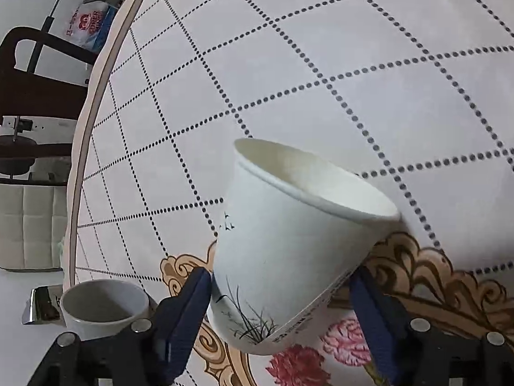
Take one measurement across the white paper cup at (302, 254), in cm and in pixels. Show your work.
Actual size: about 5.9 cm
Edge pixels: (217, 240), (359, 265)
Size in the image = sqrt((359 - 217)^2 + (265 - 240)^2) = 144 px
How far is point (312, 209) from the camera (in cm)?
8.9
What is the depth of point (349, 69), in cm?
15.2
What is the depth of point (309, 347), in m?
0.17
